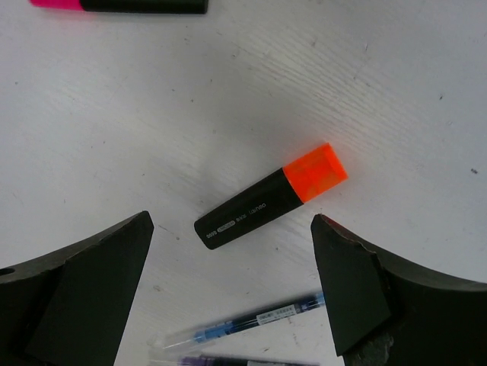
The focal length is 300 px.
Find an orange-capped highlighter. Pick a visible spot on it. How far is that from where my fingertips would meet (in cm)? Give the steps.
Where the fingertips would meet: at (231, 220), depth ≈ 14.9 cm
Orange-capped highlighter: at (316, 171), depth ≈ 17.8 cm
Ahead = object depth − fingertip depth = 17.8 − 14.9 = 2.9 cm
Right of the fingertips ≈ 5.0 cm
Down from the fingertips ≈ -2.6 cm
Total distance = √(ahead² + right² + down²) = √(2.9² + 5.0² + (-2.6)²) = 6.3 cm
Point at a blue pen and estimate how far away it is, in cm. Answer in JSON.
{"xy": [183, 342], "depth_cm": 24.4}
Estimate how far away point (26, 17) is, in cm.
18.8
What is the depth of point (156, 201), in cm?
21.4
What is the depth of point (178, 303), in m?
0.236
